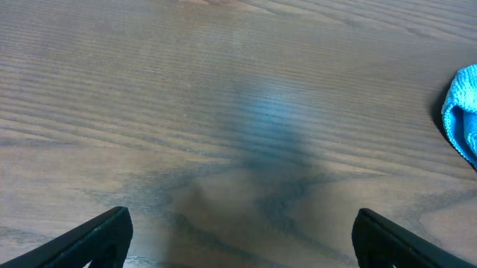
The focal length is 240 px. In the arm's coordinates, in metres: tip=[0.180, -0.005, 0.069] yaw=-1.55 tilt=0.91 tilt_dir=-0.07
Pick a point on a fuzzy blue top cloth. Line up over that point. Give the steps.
Fuzzy blue top cloth: at (459, 109)
Spot straight below the gripper: (224, 233)
Offset right in the picture ~ 0.220 m
Offset up in the picture ~ 0.114 m
Picture right, in the arm's axes = (cos(yaw), sin(yaw)) = (cos(-1.55), sin(-1.55)) = (0.021, -1.000)
Picture up, in the arm's axes = (-sin(yaw), cos(yaw)) = (1.000, 0.021)
Move = offset right * picture right + offset up * picture up = 0.220 * (0.021, -1.000) + 0.114 * (1.000, 0.021) = (0.119, -0.218) m
Goal = tip + move = (0.180, -0.005) + (0.119, -0.218) = (0.299, -0.223) m
Distance to move = sqrt(0.119**2 + (-0.218)**2) = 0.248 m
Lined up already (within 0.02 m)? 0.248 >= 0.02, so no
